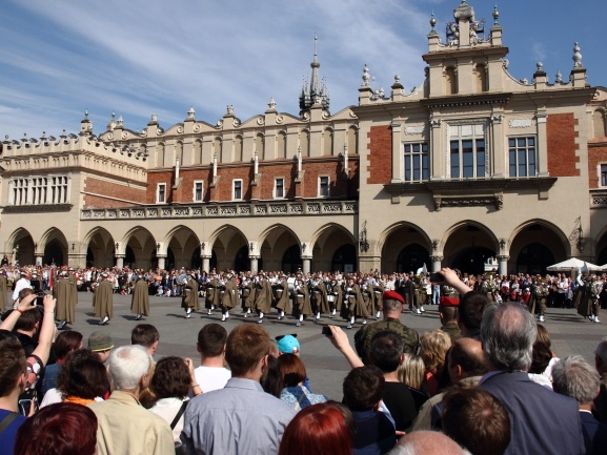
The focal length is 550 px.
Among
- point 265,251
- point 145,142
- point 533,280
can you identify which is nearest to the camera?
point 533,280

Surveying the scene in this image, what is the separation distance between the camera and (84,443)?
93.5 inches

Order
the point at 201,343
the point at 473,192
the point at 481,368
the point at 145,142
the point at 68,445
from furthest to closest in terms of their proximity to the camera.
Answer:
the point at 145,142 > the point at 473,192 > the point at 201,343 > the point at 481,368 > the point at 68,445

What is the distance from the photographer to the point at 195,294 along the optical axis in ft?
65.0

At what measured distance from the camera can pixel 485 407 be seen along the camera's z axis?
246 centimetres

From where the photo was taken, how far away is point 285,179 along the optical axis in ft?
119

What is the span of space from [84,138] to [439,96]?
23.8 m

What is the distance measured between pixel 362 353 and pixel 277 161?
31.8 metres

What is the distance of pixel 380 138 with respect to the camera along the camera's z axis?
3059 cm

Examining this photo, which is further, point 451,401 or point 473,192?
point 473,192

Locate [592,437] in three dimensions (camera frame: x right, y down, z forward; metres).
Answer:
(1.64, 1.19, 3.12)

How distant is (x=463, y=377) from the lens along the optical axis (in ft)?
12.0

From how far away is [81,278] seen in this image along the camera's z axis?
1307 inches

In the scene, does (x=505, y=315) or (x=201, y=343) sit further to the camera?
(x=201, y=343)

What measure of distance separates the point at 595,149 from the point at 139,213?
27.6 metres

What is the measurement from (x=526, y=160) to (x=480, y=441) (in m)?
28.1

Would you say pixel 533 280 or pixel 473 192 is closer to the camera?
pixel 533 280

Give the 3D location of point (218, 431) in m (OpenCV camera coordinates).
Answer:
(-0.50, 1.19, 3.22)

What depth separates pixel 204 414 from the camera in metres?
3.31

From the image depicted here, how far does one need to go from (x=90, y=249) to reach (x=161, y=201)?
6.23 meters

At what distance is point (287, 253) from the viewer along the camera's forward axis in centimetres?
3588

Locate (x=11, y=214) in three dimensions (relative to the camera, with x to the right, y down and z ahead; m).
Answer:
(-21.08, -0.91, 39.76)

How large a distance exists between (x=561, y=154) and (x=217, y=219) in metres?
19.6
